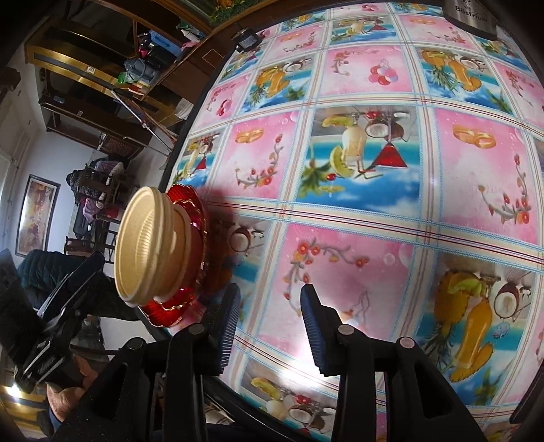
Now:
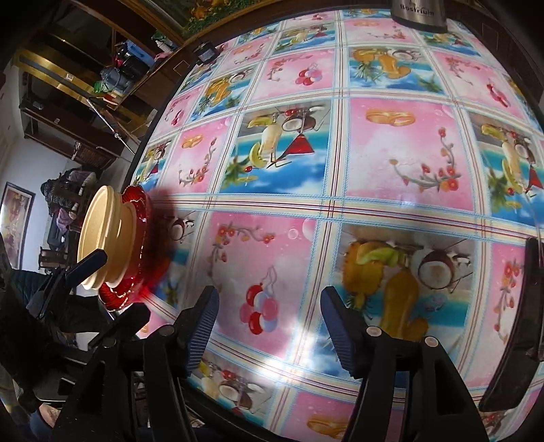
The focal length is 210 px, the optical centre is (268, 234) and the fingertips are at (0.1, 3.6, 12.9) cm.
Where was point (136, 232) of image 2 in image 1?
[192, 241]
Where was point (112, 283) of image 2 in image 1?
[162, 298]
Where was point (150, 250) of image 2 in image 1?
[207, 260]
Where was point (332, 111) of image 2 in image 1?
[419, 121]
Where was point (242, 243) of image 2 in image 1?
[330, 265]
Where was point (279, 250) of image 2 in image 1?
[374, 276]
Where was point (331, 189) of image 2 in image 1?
[427, 212]
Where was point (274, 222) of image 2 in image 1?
[367, 244]
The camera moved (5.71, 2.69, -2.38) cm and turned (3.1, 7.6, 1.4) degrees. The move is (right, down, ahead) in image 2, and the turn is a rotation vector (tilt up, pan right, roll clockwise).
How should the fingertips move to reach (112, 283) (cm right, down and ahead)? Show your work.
Match in image 1: (162, 298)
Lens distortion: too large to triangulate
Depth ≈ 22.2 cm
Right of the camera ≈ -21.6 cm
Down from the camera ≈ 6.7 cm
Offset = (right, down, depth) − fingertips = (-21.6, 6.7, 22.2) − (0.1, 3.6, 12.9) = (-21.7, 3.1, 9.3) cm
Between the fingers? no
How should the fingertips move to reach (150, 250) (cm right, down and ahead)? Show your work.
Match in image 1: (207, 260)
Lens distortion: too large to triangulate
Depth ≈ 24.1 cm
Right of the camera ≈ -15.4 cm
Down from the camera ≈ 2.0 cm
Offset = (right, down, depth) − fingertips = (-15.4, 2.0, 24.1) − (0.1, 3.6, 12.9) = (-15.5, -1.6, 11.2) cm
Between the fingers? no
